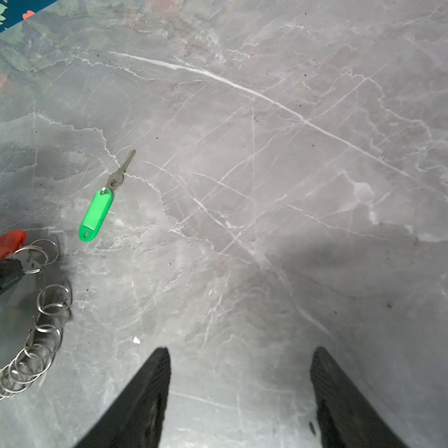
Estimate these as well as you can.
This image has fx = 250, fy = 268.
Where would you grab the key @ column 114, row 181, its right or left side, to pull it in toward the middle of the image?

right

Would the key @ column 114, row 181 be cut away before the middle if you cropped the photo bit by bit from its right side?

no

